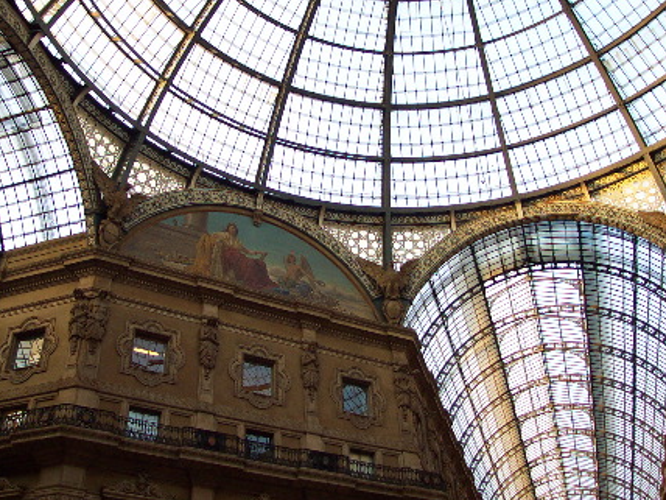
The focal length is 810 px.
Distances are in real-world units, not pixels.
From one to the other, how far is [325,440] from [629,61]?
2191 cm

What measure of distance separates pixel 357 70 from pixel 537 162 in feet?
32.0

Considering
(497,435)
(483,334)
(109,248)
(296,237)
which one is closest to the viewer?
(109,248)

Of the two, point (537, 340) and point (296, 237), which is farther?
point (537, 340)

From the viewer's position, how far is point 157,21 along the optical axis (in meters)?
33.8

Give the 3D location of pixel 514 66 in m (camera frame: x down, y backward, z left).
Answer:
(-8.83, -39.08, -8.71)

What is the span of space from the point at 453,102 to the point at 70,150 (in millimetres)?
18501

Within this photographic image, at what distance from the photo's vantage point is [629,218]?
35589 millimetres

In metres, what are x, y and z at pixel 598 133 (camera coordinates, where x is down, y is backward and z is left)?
(-5.43, -37.99, -12.33)

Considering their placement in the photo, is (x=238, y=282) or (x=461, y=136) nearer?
(x=238, y=282)

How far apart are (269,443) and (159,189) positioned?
38.1 ft

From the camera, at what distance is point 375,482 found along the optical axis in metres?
28.2

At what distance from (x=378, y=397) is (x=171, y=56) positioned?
16.7 m

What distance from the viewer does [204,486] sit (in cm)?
2592

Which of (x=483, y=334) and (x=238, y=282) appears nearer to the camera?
(x=238, y=282)

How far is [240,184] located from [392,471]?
14.1 metres

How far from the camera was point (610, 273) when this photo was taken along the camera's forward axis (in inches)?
1700

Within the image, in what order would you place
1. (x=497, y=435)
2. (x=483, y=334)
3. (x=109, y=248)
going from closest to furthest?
(x=109, y=248)
(x=483, y=334)
(x=497, y=435)

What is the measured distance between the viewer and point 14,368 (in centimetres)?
2762

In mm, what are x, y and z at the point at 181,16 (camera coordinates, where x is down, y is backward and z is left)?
(-10018, -34471, 6513)

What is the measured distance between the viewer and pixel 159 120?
34.2 metres

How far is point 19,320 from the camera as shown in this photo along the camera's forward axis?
28739 millimetres

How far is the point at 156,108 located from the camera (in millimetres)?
33726
